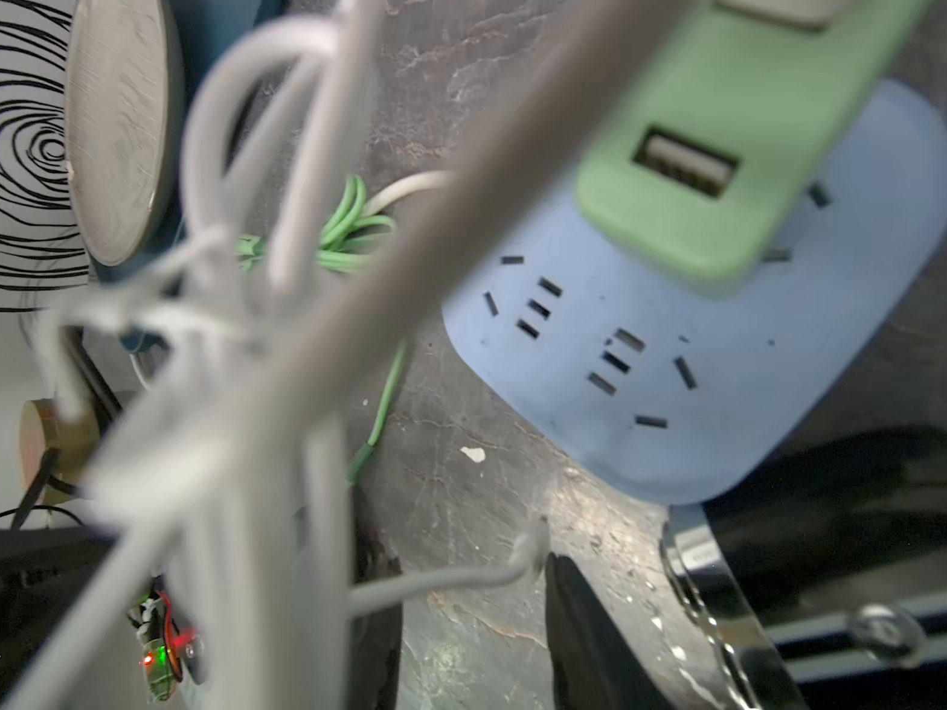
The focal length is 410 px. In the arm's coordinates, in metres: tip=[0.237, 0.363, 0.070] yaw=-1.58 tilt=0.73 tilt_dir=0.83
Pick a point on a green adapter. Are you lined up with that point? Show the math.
Green adapter: pixel (704, 157)
Spot straight below the gripper: (567, 499)
Error right in the image ~ 0.048 m
Error up in the image ~ 0.072 m
Image right, in the arm's axes = (cos(yaw), sin(yaw)) = (cos(-1.58), sin(-1.58)) = (-0.009, -1.000)
Image up, in the arm's axes = (-sin(yaw), cos(yaw)) = (1.000, -0.009)
Move = error right * image right + error up * image up = 0.048 * (-0.009, -1.000) + 0.072 * (1.000, -0.009) = (0.072, -0.049) m
Target = tip + move = (0.237, 0.363) + (0.072, -0.049) = (0.309, 0.314) m
Distance to move = sqrt(0.072**2 + (-0.049)**2) = 0.087 m
Lined up (within 0.02 m)? 0.087 >= 0.02, so no
